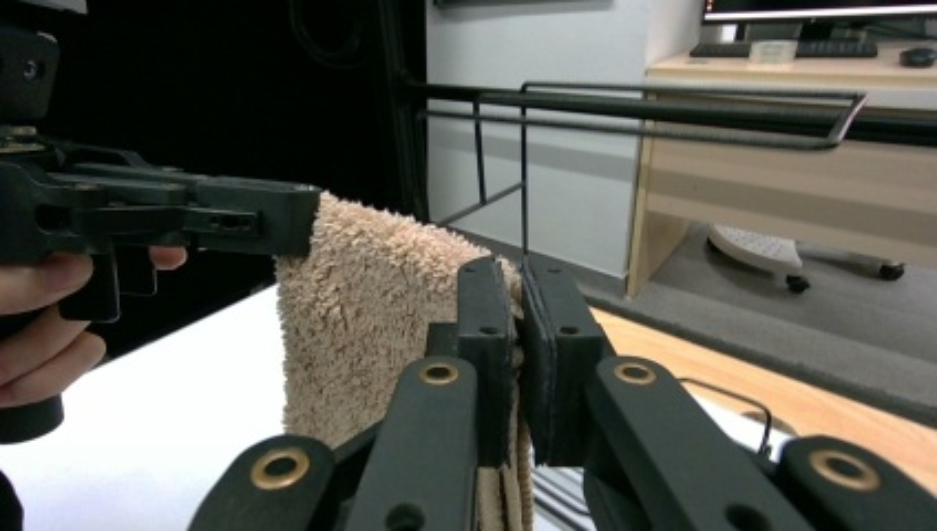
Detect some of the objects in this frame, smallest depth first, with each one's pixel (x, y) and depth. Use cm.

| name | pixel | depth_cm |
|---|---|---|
| wooden desk | [809, 410] | 41.7 |
| wooden desk | [876, 200] | 111.0 |
| black keyboard | [809, 47] | 125.8 |
| office chair base | [781, 255] | 159.5 |

